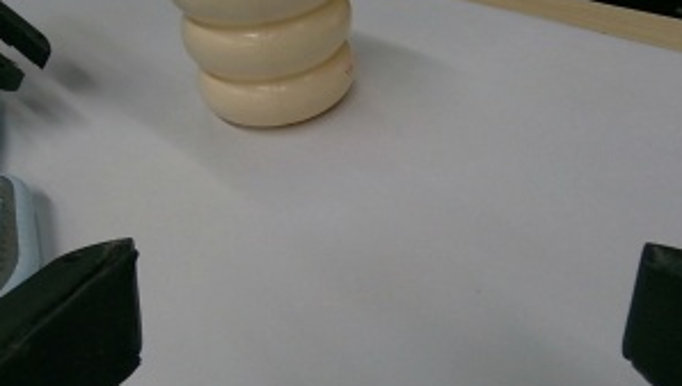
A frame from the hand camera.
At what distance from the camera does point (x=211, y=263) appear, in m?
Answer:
0.234
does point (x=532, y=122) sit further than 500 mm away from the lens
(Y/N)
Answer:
N
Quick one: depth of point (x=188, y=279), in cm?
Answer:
22.8
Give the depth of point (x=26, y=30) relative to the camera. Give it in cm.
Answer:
32.4
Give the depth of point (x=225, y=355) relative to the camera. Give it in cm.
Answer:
19.7
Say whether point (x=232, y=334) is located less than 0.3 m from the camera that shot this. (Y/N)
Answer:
Y
